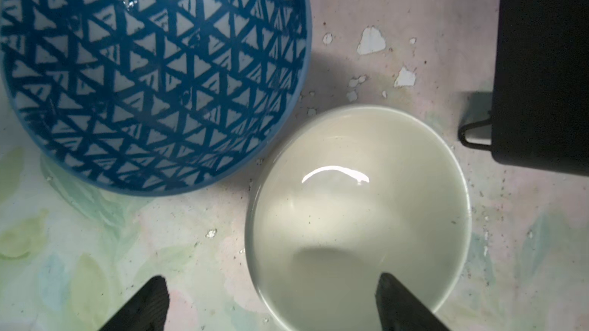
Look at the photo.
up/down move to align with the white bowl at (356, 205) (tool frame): 1.5 in down
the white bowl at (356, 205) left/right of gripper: right
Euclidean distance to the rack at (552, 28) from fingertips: 7.2 in
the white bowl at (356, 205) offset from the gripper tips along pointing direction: 3.2 in
